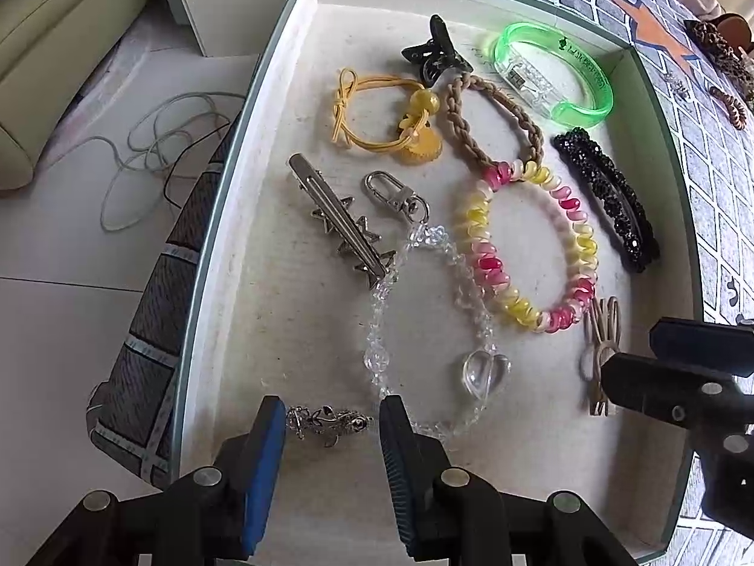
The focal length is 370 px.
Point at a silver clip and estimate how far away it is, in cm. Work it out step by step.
Location: (400, 199)
Opposite edges: (366, 174), (428, 218)
Size in pixels = √((428 - 366)² + (218 - 174)²) = 76 px
Real size ≈ 3.2 cm
Distance from the camera = focal length × real size / size in pixels = 370 × 3.2 / 76 = 15.6 cm
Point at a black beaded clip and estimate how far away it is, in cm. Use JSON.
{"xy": [437, 54], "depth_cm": 14.4}
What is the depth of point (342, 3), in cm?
17.6
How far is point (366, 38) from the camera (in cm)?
17.0
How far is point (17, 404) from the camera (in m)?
0.701
